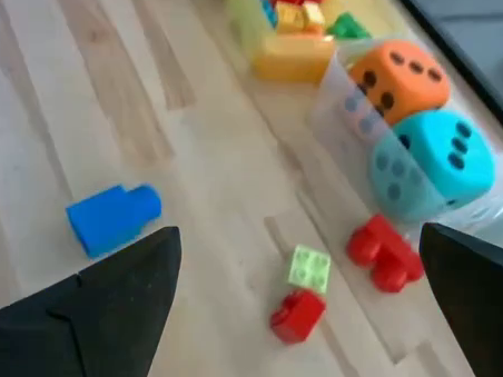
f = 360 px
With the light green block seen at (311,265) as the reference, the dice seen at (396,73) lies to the right in the picture.
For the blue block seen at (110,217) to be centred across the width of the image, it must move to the right.
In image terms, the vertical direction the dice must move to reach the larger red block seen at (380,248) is down.
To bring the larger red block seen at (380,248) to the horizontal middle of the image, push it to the left.
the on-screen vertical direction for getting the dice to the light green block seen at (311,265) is down
